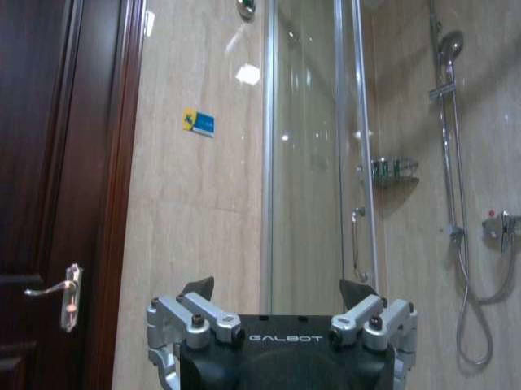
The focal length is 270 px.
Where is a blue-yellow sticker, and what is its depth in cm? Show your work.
Pixel: (198, 122)
Edges: (183, 117), (214, 126)
Size in pixels = sqrt((214 - 183)^2 + (126 - 117)^2) = 32 px
Physical size ≈ 11.7 cm
Distance = focal length * physical size / size in pixels = 270 * 11.7 / 32 = 98.7 cm
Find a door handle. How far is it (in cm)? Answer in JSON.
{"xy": [71, 286], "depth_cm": 79.3}
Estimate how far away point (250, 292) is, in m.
1.026
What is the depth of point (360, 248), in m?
0.746
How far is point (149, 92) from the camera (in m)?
0.920
